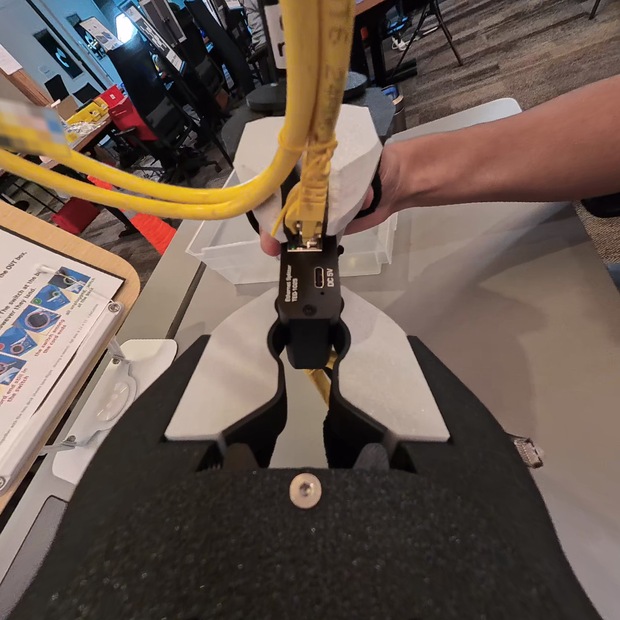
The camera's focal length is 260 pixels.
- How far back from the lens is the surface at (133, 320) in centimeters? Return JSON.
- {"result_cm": 54.6}
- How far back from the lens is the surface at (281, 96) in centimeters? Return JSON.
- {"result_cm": 14.8}
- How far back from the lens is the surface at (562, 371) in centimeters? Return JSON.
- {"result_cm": 22.7}
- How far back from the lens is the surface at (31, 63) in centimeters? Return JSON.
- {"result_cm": 404.3}
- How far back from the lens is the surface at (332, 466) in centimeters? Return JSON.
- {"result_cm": 25.9}
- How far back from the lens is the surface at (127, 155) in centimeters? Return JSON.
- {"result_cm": 395.6}
